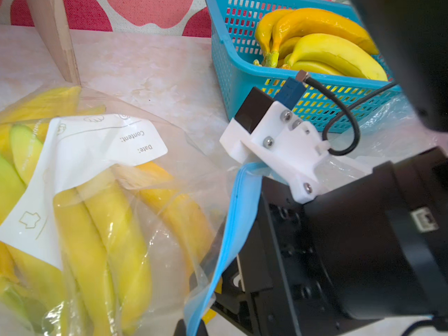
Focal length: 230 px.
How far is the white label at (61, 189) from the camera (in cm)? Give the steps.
Actual size ≈ 11.9 cm
Edge pixels: (12, 246), (127, 116)
Size in the image = √((127 − 12)² + (246 − 116)²) = 174 px
Distance = focal length × actual size / size in the image = 230 × 11.9 / 174 = 15.7 cm
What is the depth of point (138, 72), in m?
0.40
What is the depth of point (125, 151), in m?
0.19
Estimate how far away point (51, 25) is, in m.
0.30
